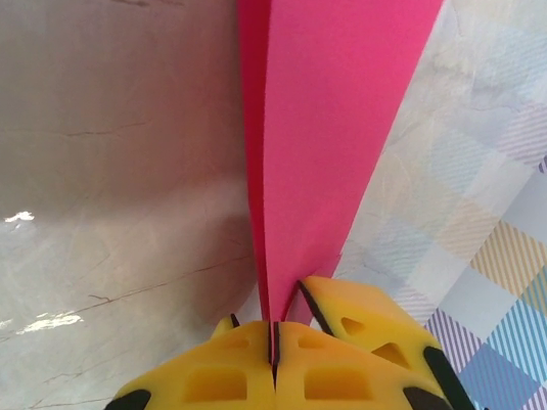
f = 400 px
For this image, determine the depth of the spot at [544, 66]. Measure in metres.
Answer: around 0.288 metres
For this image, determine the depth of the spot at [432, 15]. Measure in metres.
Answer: around 0.144 metres
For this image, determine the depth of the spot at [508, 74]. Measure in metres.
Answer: around 0.243 metres
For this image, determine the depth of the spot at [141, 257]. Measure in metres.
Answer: around 0.114 metres
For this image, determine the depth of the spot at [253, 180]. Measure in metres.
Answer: around 0.115 metres
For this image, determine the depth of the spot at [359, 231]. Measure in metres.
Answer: around 0.217 metres
